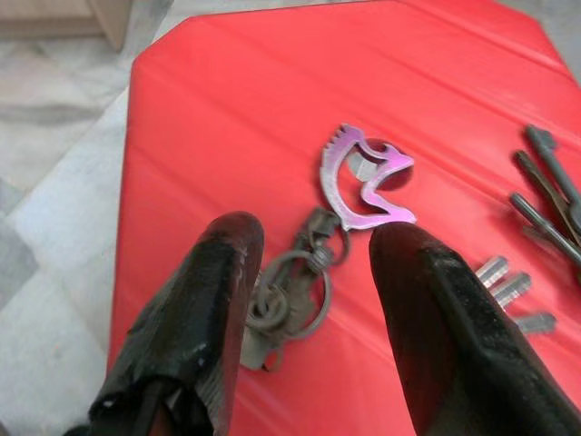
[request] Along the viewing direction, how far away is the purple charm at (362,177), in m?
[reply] around 0.177 m
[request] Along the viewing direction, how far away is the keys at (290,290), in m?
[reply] around 0.151 m
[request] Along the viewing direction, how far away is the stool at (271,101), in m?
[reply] around 0.199 m
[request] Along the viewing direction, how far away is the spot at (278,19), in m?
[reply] around 0.227 m
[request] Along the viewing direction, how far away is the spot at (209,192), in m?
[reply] around 0.176 m
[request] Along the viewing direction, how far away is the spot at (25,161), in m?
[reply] around 0.719 m
